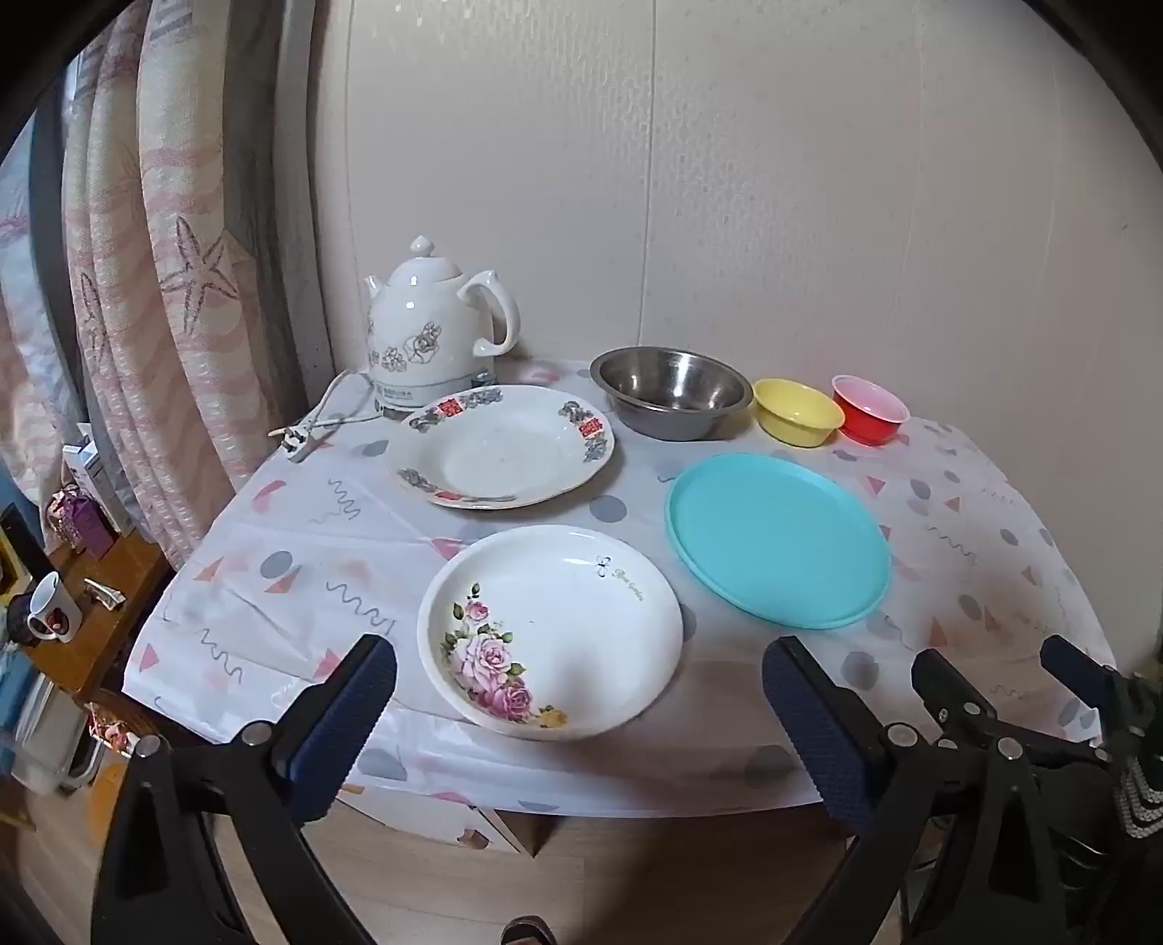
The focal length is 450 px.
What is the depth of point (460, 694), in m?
0.209
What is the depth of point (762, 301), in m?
0.533
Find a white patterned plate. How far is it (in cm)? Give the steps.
Position in the image: (506, 444)
Endpoints: (388, 462), (612, 432)
Apparent size = √((612 − 388)² + (462 − 432)²) = 226 px
Physical size ≈ 19.6 cm
Depth = focal length × physical size ÷ apparent size = 450 × 19.6 ÷ 226 = 39.0 cm
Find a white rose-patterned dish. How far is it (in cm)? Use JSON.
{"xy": [546, 631], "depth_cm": 26.6}
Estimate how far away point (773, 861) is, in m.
0.691
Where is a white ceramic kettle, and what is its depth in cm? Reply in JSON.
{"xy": [429, 323], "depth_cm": 41.1}
